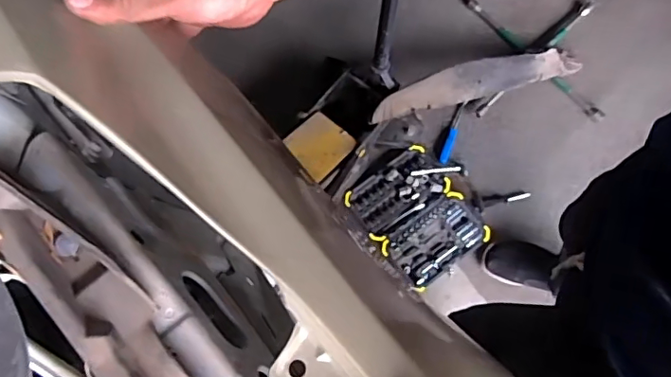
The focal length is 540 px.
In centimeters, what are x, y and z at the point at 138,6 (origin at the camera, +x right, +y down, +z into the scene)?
(-12.3, -11.4, 33.5)

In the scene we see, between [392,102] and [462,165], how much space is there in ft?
0.968

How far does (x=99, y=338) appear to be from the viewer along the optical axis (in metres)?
0.373

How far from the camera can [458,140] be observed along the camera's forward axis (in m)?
1.477

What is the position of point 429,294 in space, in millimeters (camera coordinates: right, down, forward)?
(240, 269, 1368)

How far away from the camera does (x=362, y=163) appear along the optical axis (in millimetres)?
1406

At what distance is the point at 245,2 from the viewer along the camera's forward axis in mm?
363

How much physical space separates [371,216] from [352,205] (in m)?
0.058

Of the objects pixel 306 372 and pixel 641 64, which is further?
pixel 641 64

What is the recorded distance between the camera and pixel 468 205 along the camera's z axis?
1418mm

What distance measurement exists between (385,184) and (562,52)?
639 mm

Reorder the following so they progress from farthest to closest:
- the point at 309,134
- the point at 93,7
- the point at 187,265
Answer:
the point at 309,134
the point at 187,265
the point at 93,7

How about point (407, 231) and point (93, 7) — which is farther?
point (407, 231)

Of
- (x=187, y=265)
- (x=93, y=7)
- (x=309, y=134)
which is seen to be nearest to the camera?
(x=93, y=7)

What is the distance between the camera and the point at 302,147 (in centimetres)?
127.9

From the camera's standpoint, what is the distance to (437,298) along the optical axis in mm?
1367

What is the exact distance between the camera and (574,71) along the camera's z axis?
4.955 feet

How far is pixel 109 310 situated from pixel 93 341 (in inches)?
1.05

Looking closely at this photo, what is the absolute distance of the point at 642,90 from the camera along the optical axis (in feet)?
4.874

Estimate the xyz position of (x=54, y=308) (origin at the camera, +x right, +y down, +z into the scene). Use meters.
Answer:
(-0.196, 0.084, 0.375)

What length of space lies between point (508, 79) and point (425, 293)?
60.5 cm

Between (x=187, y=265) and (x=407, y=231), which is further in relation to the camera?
(x=407, y=231)

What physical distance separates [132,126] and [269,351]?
0.257m
